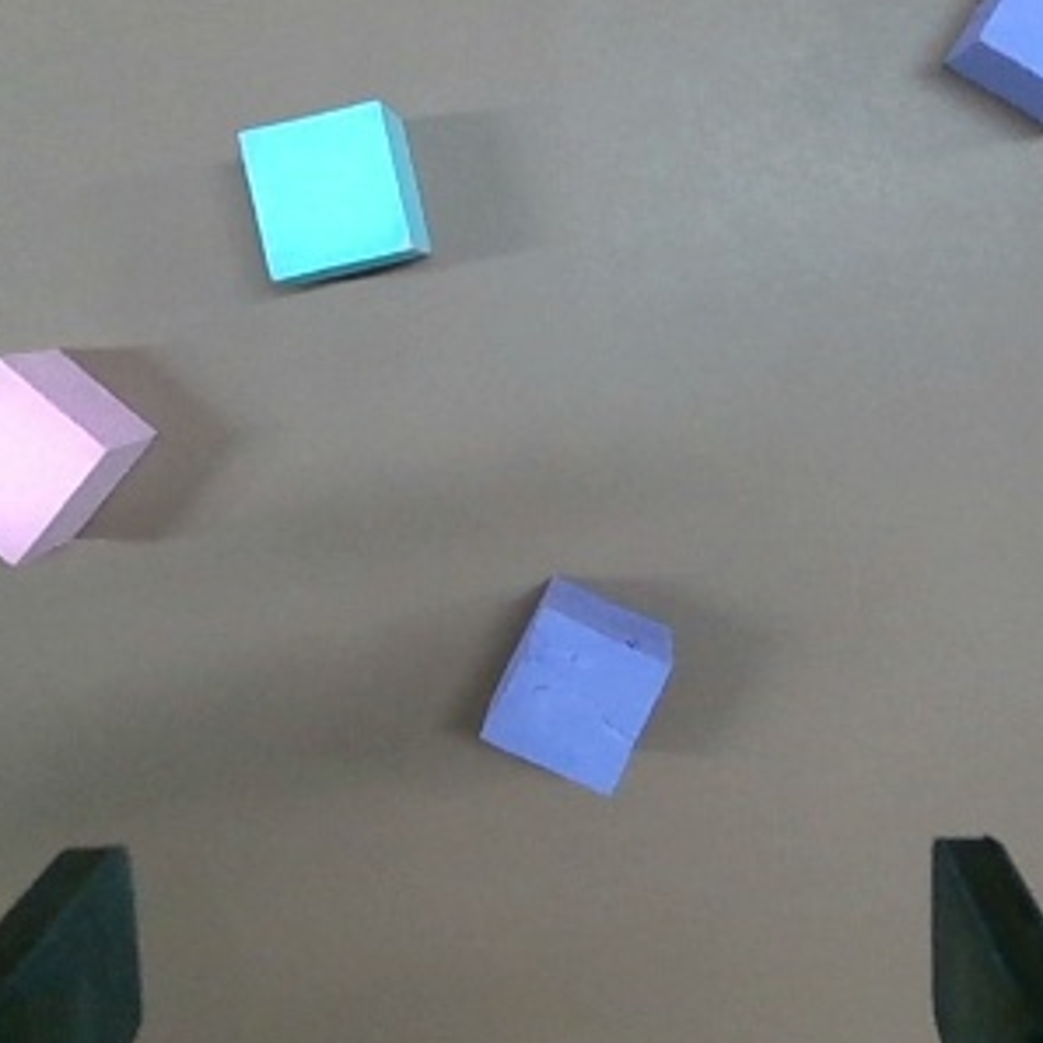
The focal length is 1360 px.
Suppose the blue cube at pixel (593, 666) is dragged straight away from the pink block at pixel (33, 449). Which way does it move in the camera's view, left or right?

right

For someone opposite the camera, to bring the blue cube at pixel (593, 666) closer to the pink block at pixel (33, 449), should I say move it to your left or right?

right

